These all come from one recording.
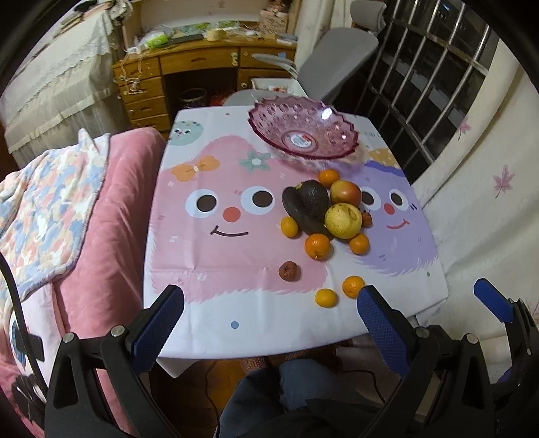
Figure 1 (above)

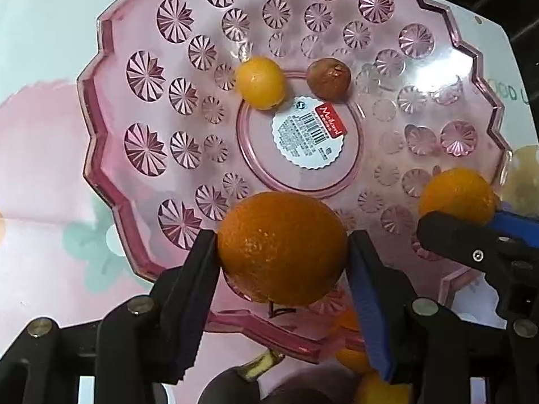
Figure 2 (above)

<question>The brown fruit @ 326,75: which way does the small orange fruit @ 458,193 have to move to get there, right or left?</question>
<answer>left</answer>
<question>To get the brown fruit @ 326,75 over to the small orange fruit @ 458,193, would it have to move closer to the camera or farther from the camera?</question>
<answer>closer</answer>
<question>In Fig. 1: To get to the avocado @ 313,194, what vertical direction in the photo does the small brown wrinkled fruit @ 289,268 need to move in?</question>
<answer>up</answer>
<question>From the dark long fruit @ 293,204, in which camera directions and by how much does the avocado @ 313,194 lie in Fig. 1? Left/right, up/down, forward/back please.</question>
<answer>right: 39 millimetres, up: 20 millimetres, back: 3 millimetres</answer>
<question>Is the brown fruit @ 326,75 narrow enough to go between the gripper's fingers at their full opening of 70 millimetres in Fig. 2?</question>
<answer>yes</answer>
